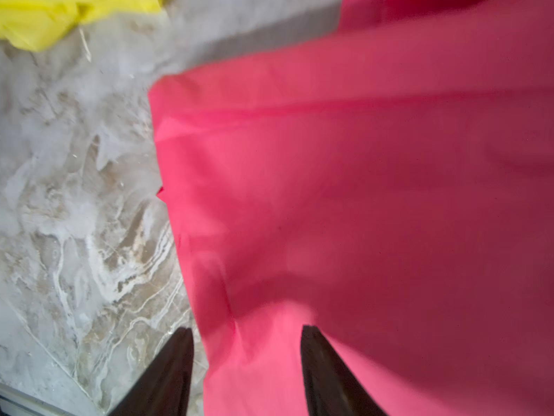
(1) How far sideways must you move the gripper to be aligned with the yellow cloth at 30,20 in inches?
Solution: 4.5 left
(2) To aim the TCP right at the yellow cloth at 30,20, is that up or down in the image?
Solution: up
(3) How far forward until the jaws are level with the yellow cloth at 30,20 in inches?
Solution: 3.4
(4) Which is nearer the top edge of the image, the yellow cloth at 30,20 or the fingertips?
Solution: the yellow cloth at 30,20
